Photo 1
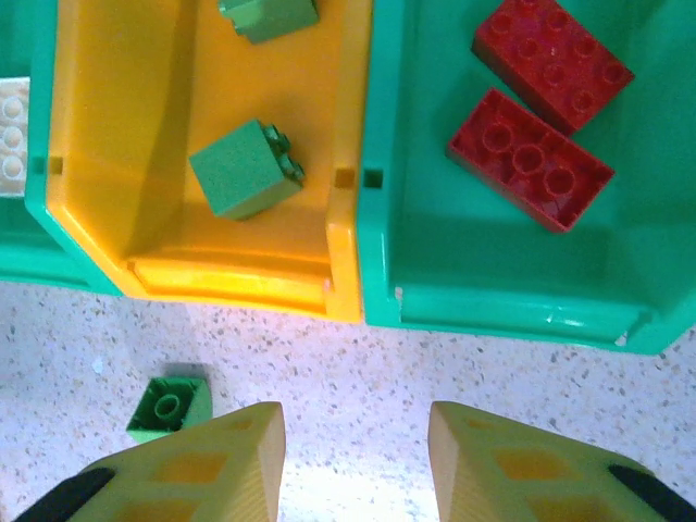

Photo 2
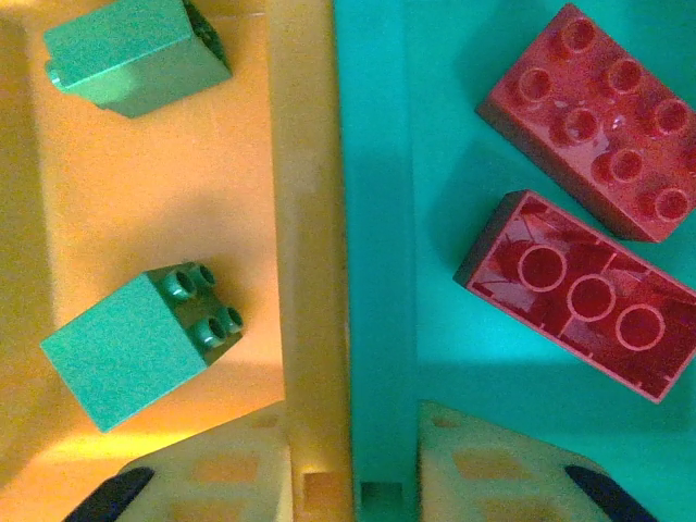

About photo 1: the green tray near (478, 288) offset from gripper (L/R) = Right: 0.049 metres
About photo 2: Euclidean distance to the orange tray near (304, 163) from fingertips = 0.059 metres
